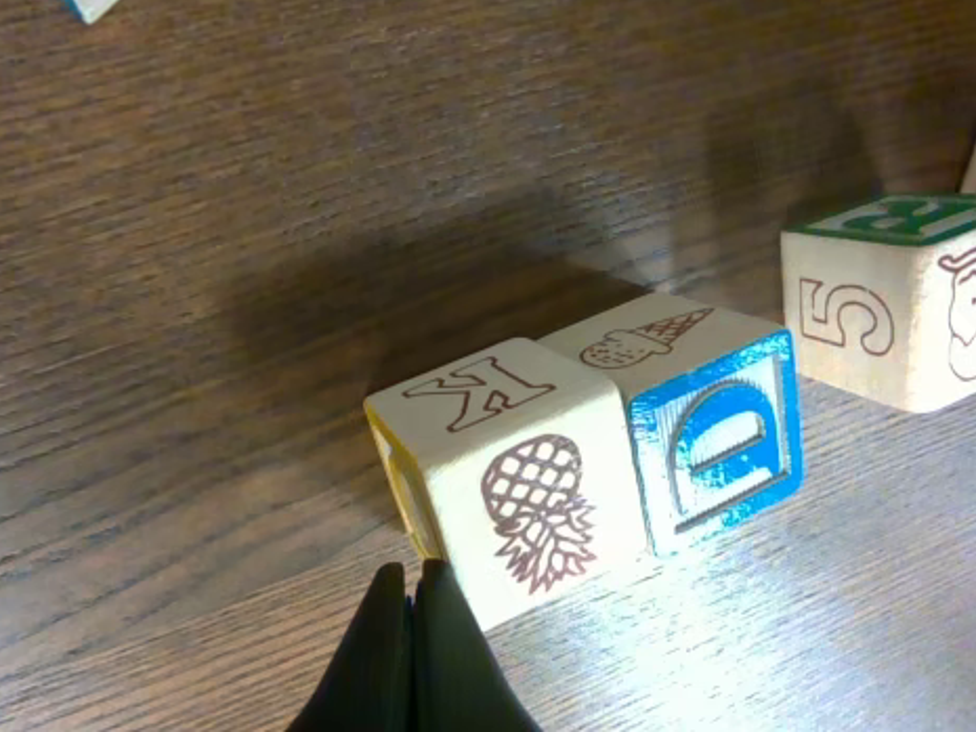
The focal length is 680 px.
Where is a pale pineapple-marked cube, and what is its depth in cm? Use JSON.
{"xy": [498, 431], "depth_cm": 9.1}
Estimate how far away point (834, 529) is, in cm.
16.4
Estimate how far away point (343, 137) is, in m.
0.103
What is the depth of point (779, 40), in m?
0.123
